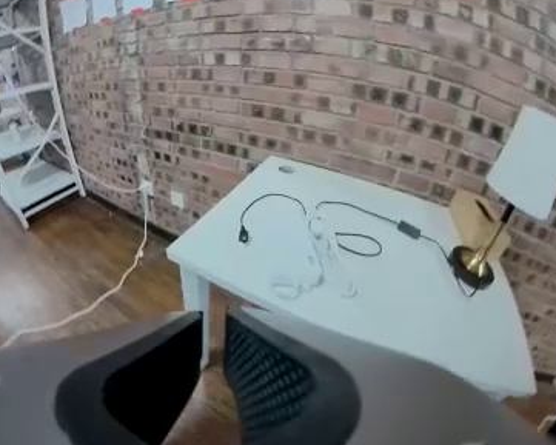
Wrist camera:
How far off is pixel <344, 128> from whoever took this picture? 0.757 meters.
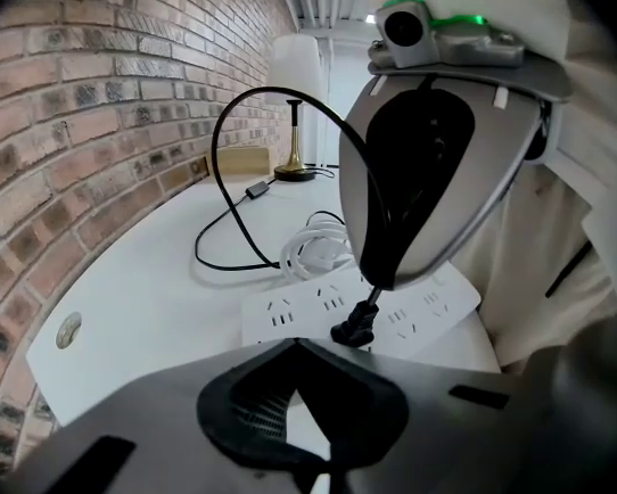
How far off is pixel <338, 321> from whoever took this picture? 0.130 meters.
